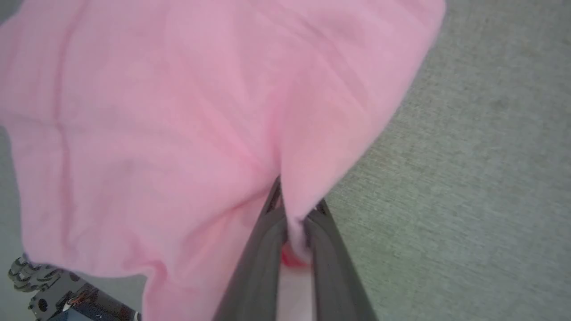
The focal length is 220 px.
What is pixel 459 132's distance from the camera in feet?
0.30

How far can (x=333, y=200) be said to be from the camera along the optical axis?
99mm

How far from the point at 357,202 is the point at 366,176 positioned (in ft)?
0.04

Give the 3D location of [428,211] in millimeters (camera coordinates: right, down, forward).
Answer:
(61, 22, 94)

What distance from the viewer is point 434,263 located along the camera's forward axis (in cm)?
9.3

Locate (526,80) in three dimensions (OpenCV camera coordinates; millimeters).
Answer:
(100, -33, 88)

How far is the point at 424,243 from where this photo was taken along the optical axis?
94 mm

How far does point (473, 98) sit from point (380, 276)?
0.09 m

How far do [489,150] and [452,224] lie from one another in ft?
0.11

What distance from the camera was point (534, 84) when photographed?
87 mm

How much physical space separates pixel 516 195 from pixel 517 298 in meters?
0.04

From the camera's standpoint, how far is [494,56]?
0.09 m

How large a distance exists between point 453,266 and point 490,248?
0.02 m

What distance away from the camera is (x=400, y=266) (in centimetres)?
9.5

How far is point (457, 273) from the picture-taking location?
0.09 meters

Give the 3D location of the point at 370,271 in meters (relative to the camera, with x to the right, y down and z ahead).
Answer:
(0.037, 0.050, 0.097)

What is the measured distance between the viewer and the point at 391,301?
0.316ft

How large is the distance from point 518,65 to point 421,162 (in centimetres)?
5.7
